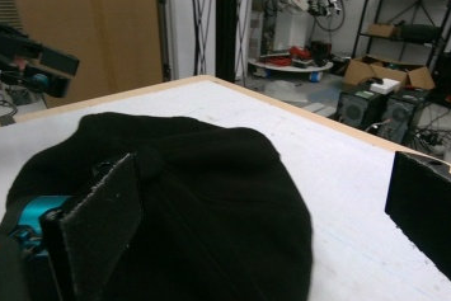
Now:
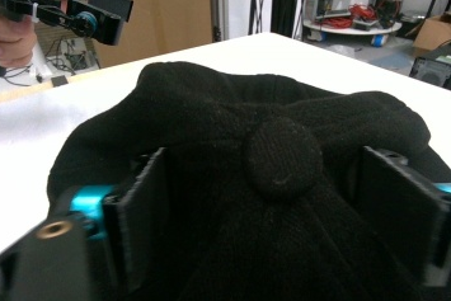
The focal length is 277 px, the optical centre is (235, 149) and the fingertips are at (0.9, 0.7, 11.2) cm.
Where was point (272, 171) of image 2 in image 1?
[137, 170]
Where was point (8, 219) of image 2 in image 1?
out of view
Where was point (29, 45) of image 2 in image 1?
out of view
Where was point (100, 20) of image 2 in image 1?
[52, 80]
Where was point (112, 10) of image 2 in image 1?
[61, 69]
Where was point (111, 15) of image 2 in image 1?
[60, 76]
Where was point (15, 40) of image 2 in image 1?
out of view
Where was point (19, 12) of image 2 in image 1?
out of view
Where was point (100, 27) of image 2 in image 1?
[52, 84]
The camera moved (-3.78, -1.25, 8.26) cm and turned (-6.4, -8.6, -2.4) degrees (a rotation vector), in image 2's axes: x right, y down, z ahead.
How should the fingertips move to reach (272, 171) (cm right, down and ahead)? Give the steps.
In image 1: (137, 170)
Lens distortion: small
Without the rotation = (137, 170) rotated by (6.4, 8.6, 2.4) degrees = (182, 136)
Shift in x = 182 - 272 = -90 px
Pixels from centre = 182 - 235 = -53 px
Depth = (focal length × move right - pixels from centre × move ahead) / shift = (277 × (-3.78) - (-53) × 8.26) / (-90) = (-1047.06 - (-437.78)) / (-90) = -609.28 / (-90) = 6.8 cm
Right of the camera = (x - centre x) × depth / focal length = (272 - 235) × 6.8 / 277 = 0.9 cm
Down from the camera = (y - centre y) × depth / focal length = (171 - 149) × 6.8 / 277 = 0.5 cm
From the fingertips = (right, down, depth) - fingertips = (0.9, 0.5, 6.8) - (0.9, 0.7, 11.2) = (0.0, -0.2, -4.4) cm
If I closed now, would that point be between the fingertips? maybe
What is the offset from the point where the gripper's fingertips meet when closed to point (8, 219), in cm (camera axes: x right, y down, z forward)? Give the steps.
In image 1: out of view, so can't triangulate
Estimated depth ≈ 19.9 cm
Right of the camera ≈ -16.5 cm
Down from the camera ≈ 5.1 cm
From the fingertips = (right, down, depth) - fingertips = (-16.5, 5.1, 19.9) - (0.9, 0.7, 11.2) = (-17.4, 4.4, 8.7) cm
If I closed now, would that point be between the fingertips? no
